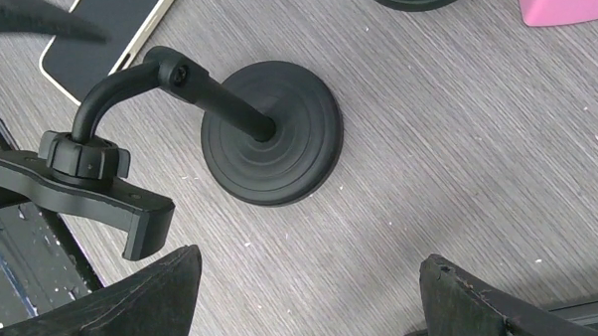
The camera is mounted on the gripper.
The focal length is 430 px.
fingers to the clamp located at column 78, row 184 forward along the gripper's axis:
3.4 cm
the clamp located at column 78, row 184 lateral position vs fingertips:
Left by 9.2 cm
